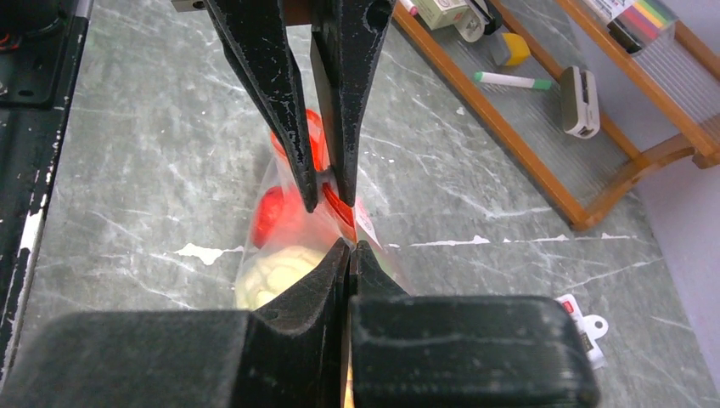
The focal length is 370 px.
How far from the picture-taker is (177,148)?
36.4cm

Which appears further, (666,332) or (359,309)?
(666,332)

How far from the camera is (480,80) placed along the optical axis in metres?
0.489

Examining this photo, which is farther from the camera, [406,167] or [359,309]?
[406,167]

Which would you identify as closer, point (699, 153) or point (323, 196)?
point (323, 196)

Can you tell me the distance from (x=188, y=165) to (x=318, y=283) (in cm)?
31.8

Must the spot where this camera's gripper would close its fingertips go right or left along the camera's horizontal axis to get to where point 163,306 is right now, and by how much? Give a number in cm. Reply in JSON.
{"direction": "left", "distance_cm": 16.6}

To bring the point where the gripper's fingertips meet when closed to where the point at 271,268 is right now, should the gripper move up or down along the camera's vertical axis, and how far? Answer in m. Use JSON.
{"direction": "down", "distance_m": 0.028}

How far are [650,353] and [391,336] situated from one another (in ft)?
1.796

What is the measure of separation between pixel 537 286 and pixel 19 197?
1.685 ft

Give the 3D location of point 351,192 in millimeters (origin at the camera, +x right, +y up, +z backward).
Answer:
(-6, 4, -150)

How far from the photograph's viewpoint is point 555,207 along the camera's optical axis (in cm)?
47.4

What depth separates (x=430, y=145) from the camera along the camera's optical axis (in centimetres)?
45.4

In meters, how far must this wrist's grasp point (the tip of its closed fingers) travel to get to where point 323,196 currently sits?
0.025

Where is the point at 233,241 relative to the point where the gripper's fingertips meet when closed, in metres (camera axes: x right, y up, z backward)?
(-0.119, -0.018, -0.196)

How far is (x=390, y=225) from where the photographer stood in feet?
1.305

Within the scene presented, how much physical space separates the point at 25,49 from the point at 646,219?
759 millimetres

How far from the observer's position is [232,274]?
0.334 meters

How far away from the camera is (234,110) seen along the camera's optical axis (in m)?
0.397

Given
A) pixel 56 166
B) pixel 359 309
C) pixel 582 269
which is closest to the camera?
pixel 359 309

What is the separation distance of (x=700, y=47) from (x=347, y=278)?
0.533 meters

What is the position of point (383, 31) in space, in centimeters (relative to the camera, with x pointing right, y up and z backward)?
(0.5, 5.1, -10.9)

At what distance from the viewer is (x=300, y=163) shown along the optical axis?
134 millimetres

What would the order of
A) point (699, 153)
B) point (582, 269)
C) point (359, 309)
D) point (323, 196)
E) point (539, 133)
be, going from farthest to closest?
point (539, 133) → point (582, 269) → point (699, 153) → point (323, 196) → point (359, 309)

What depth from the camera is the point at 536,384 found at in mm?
29

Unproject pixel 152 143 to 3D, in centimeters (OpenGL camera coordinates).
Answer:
(-21.0, 5.8, -35.8)

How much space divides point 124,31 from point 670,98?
574 mm
